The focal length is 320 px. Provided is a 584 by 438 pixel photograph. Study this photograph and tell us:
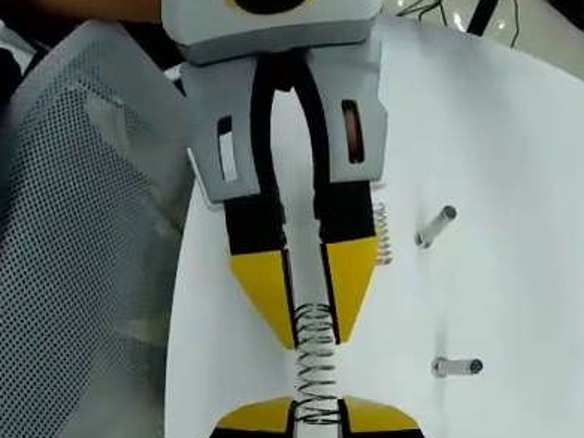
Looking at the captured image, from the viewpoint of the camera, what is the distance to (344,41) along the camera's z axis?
0.110 metres

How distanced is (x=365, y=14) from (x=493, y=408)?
0.952ft

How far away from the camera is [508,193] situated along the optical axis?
0.936 ft

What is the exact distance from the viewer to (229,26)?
3.49 inches

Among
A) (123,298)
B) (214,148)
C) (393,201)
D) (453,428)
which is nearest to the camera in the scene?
(214,148)

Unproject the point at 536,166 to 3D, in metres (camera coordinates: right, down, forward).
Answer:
(0.299, -0.078, 0.304)

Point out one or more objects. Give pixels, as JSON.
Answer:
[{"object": "spring", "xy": [315, 355]}]

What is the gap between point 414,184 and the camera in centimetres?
28.7

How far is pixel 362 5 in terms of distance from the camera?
3.29 inches

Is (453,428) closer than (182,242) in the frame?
Yes

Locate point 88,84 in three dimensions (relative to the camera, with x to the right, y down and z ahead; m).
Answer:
(-0.162, -0.115, 0.201)

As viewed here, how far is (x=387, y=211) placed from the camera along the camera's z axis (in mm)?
274

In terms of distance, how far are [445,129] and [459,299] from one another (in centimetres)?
19.3

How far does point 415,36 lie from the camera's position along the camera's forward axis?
408 mm

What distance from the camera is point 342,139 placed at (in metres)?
0.119

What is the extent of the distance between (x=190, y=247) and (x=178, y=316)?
0.197 ft

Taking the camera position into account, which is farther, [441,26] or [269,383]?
[441,26]

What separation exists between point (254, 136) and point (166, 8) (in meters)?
0.061
